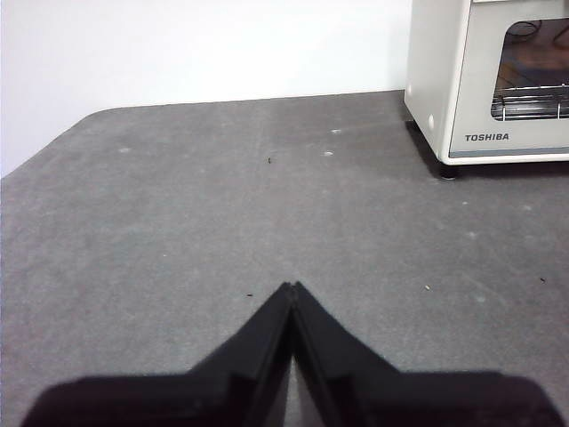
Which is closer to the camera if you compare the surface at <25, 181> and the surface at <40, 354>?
The surface at <40, 354>
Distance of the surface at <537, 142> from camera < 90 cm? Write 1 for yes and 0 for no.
1
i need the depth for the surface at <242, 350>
8.7 cm
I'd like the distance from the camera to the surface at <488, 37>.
34.5 cm
